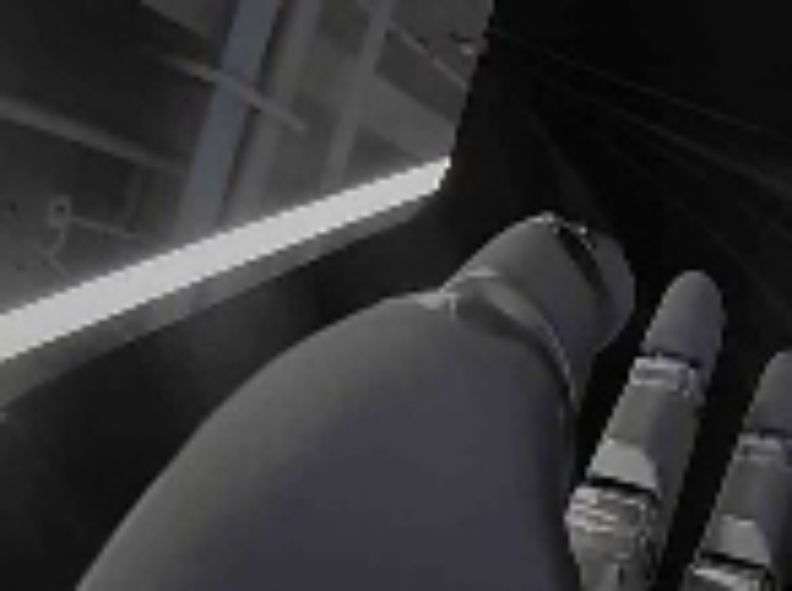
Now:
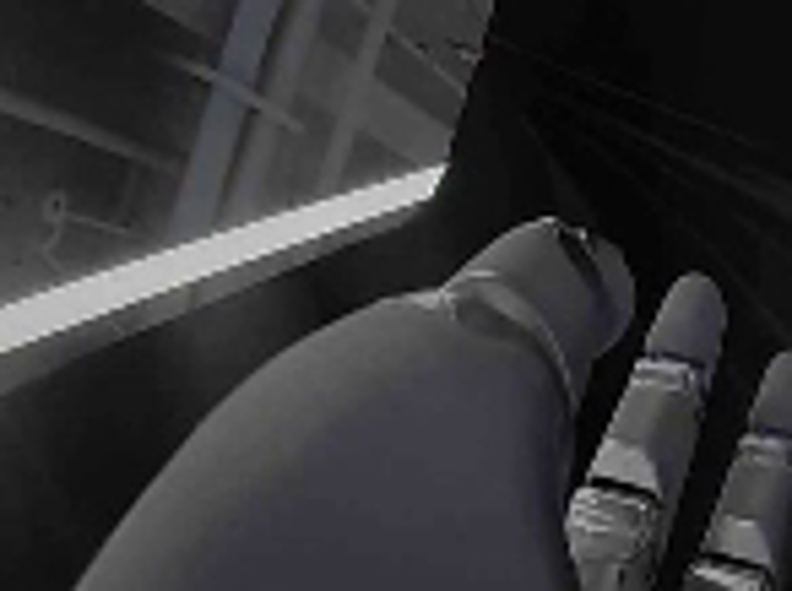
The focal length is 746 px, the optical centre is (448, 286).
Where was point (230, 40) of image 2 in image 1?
[231, 40]
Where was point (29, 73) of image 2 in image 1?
[31, 78]
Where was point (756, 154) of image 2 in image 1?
[761, 140]
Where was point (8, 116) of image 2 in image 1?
[10, 122]
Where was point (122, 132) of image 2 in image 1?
[124, 135]
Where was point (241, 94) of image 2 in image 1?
[243, 94]
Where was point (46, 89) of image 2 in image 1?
[47, 94]
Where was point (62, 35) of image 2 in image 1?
[63, 39]
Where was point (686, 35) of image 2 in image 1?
[688, 23]
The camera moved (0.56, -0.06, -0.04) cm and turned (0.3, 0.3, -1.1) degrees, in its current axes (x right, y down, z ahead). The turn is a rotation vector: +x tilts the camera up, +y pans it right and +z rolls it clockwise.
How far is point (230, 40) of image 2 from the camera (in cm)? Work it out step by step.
Same point in image 1: (231, 40)
Lens distortion: too large to triangulate
Depth: about 262.5 cm
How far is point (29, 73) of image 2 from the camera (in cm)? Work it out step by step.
Same point in image 1: (31, 78)
Lens distortion: too large to triangulate
Depth: about 203.4 cm
